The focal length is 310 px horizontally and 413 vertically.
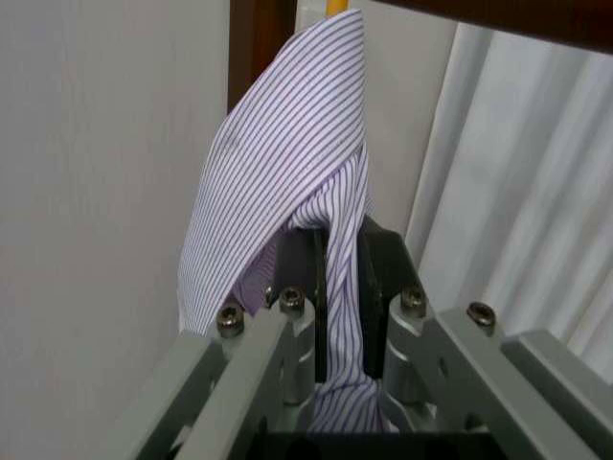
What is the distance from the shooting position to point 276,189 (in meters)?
0.134

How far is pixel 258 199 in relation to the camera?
5.34 inches

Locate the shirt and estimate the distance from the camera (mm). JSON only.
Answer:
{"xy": [287, 153], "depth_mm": 133}
